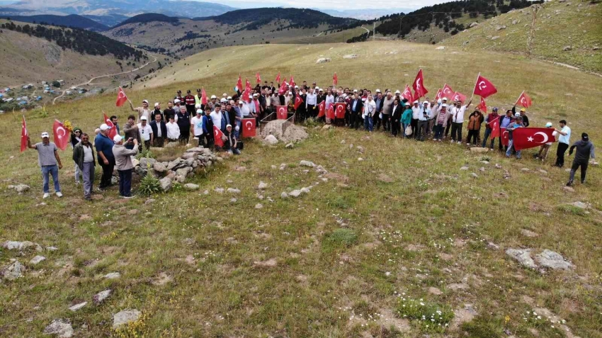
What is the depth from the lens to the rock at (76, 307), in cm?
734.6
